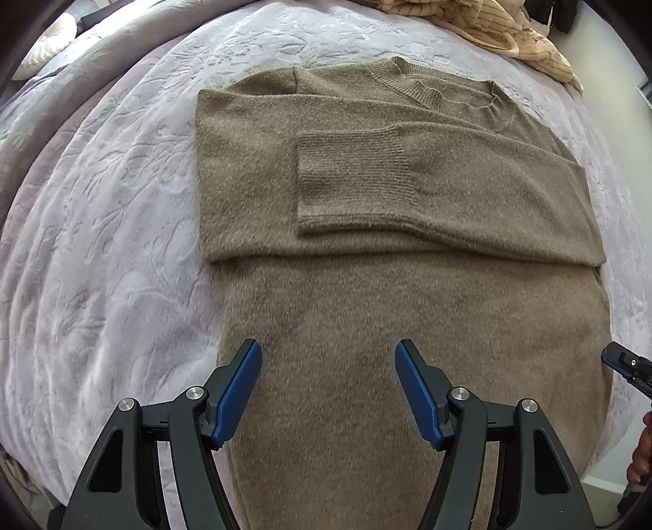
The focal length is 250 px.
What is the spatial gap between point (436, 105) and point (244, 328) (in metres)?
0.250

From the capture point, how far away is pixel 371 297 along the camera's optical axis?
145 millimetres

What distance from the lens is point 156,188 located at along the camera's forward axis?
0.507ft

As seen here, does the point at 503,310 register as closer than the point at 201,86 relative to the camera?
Yes

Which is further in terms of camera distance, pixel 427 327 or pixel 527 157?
pixel 527 157

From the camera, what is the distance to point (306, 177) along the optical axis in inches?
5.97

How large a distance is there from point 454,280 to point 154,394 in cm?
21.1

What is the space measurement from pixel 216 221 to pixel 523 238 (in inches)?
8.73

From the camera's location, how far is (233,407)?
0.250 ft

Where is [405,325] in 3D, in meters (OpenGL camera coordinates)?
(0.046, -0.028, -0.141)

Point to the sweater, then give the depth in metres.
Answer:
(407, 285), 0.146 metres

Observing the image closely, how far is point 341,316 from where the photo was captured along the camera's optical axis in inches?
5.59

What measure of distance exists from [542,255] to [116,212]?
1.161ft

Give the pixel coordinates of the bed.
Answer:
(102, 244)

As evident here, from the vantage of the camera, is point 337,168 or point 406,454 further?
point 337,168

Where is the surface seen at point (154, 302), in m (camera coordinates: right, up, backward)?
(-0.114, -0.017, -0.138)

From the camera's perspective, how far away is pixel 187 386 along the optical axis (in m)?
0.129

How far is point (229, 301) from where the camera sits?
0.461 feet

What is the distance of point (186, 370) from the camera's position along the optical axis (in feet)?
0.434
